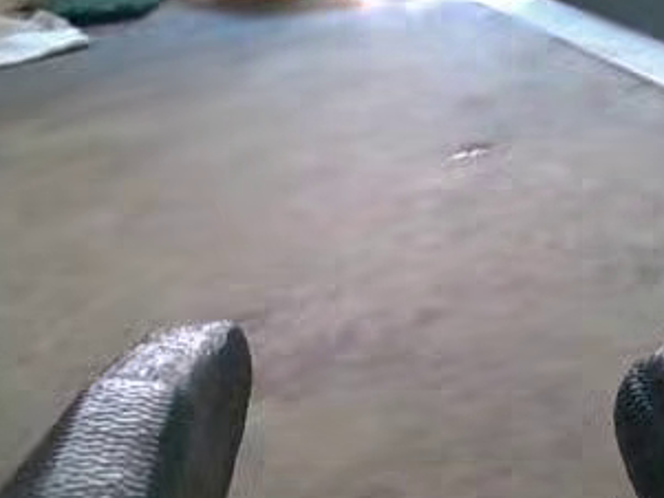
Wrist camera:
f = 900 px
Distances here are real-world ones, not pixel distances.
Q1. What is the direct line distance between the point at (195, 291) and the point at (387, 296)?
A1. Around 4.4 cm

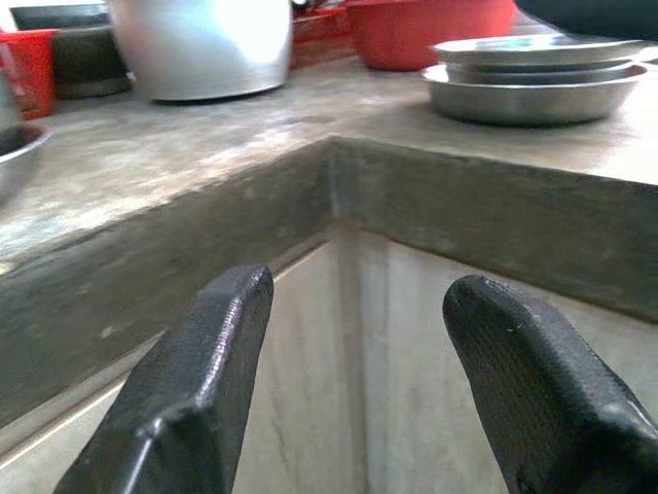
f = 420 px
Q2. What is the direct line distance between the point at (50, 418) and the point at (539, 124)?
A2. Around 35.4 cm

